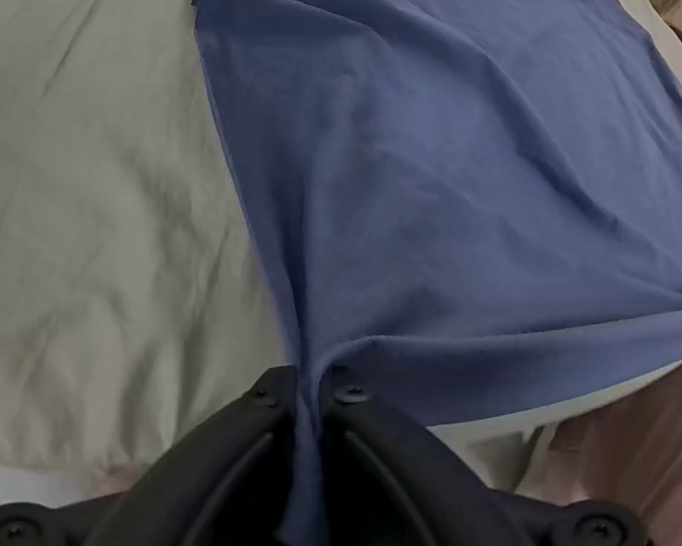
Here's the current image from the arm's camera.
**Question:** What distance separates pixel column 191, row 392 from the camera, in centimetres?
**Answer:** 17.1 centimetres

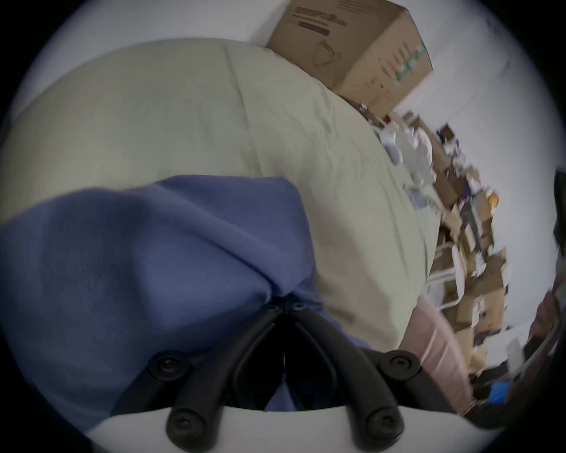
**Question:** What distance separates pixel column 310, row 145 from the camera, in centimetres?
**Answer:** 19.5 centimetres

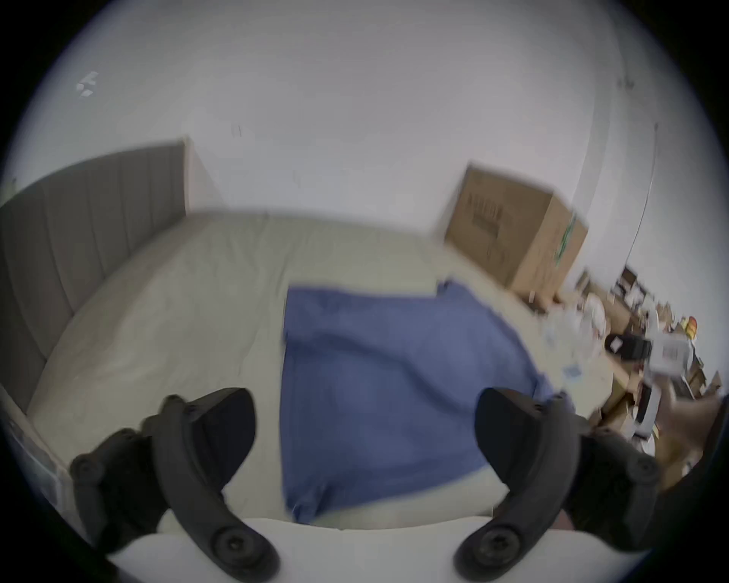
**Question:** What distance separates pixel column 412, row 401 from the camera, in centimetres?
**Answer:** 32.7 centimetres

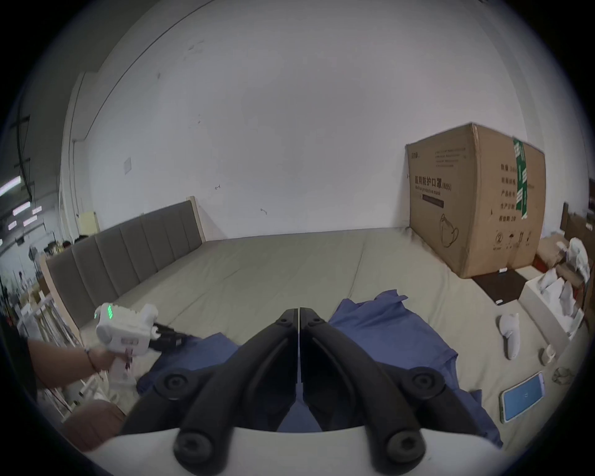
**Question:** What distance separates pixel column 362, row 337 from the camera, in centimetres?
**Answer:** 33.1 centimetres

